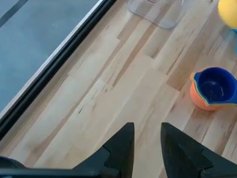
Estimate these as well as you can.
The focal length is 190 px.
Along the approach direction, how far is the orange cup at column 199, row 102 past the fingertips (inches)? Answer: Something like 10.4in.
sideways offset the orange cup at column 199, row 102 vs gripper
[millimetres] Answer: My estimate is 126mm to the right.
